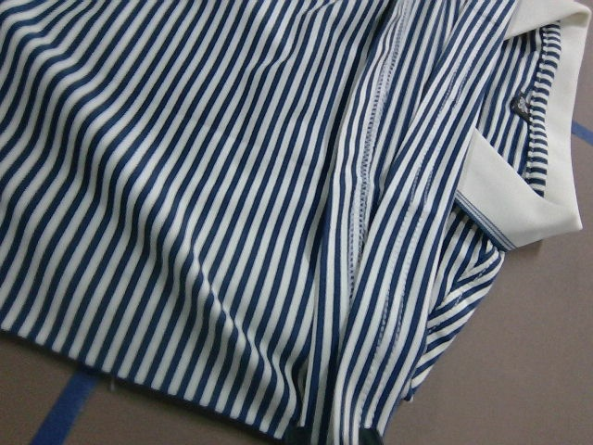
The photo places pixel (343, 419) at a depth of 15.8 cm.
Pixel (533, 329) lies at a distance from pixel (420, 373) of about 7.2 cm.
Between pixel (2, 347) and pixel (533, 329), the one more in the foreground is pixel (2, 347).
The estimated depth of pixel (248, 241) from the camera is 18.2 cm.
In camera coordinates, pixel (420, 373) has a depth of 18.7 cm.
